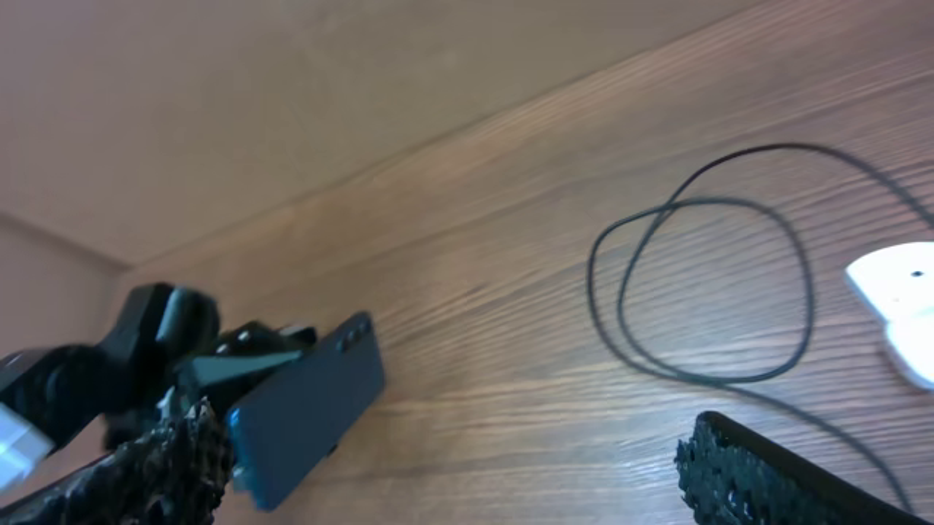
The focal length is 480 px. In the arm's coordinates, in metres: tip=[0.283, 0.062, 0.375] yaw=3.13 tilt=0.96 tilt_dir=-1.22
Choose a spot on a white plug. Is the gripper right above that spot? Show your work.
White plug: pixel (890, 274)
Spot straight below the gripper: (663, 474)
Error right in the image ~ 0.191 m
Error up in the image ~ 0.139 m
Image right, in the arm's axes = (cos(yaw), sin(yaw)) = (cos(3.13), sin(3.13)) = (-1.000, 0.012)
Image up, in the arm's axes = (-sin(yaw), cos(yaw)) = (-0.012, -1.000)
Move = error right * image right + error up * image up = 0.191 * (-1.000, 0.012) + 0.139 * (-0.012, -1.000) = (-0.193, -0.137) m
Goal = tip + move = (0.283, 0.062) + (-0.193, -0.137) = (0.090, -0.075) m
Distance to move = sqrt((-0.193)**2 + (-0.137)**2) = 0.237 m
Lined up (within 0.02 m)? 0.237 >= 0.02, so no
